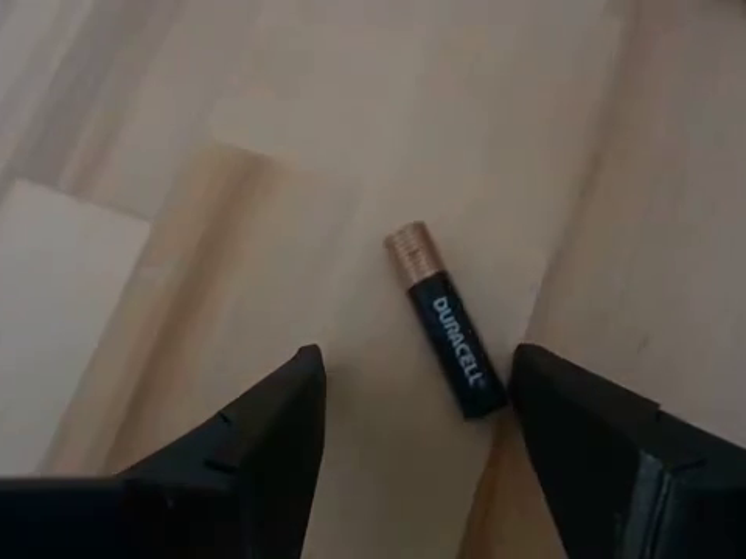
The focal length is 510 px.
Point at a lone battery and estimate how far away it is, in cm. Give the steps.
Position in the image: (445, 340)
Opposite edges: (401, 228), (489, 413)
Apparent size = √((489 - 401)² + (413 - 228)²) = 205 px
Actual size ≈ 4.5 cm
Depth = focal length × actual size / apparent size = 510 × 4.5 / 205 = 11.2 cm
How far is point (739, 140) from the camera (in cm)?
11.7
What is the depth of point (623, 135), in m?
0.119
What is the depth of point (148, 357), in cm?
11.6
